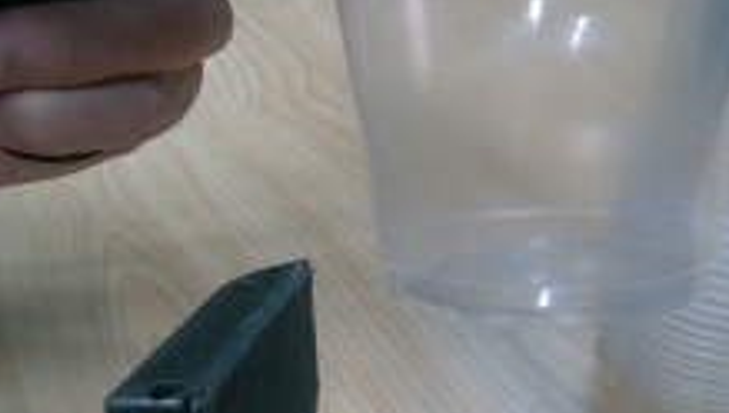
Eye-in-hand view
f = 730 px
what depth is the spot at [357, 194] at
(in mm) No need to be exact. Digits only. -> 337
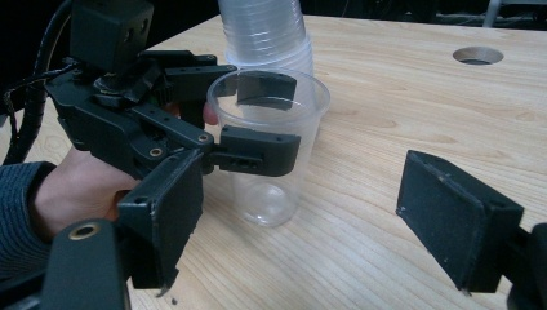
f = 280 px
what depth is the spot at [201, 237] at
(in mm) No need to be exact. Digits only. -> 211
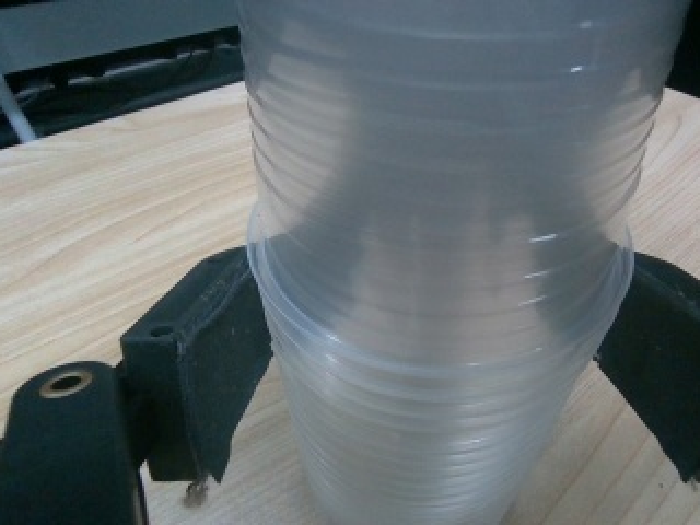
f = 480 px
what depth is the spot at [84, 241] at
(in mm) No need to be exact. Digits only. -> 251
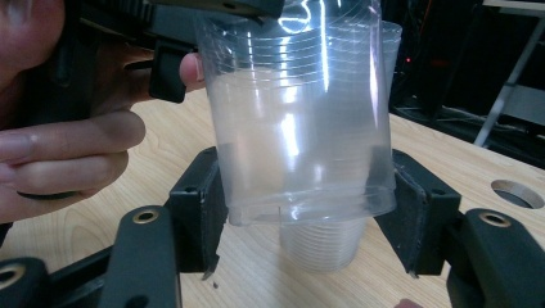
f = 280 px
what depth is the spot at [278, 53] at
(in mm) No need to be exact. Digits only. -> 68
